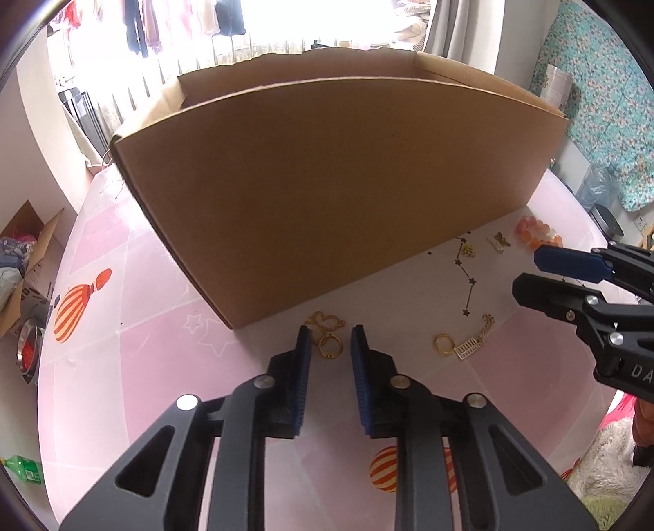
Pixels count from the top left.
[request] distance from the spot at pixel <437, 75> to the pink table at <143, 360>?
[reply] The pink table at <143, 360> lies at a distance from the spot at pixel <437, 75> of about 38.2 centimeters.
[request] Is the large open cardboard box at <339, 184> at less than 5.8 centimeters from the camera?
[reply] No
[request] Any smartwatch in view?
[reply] No
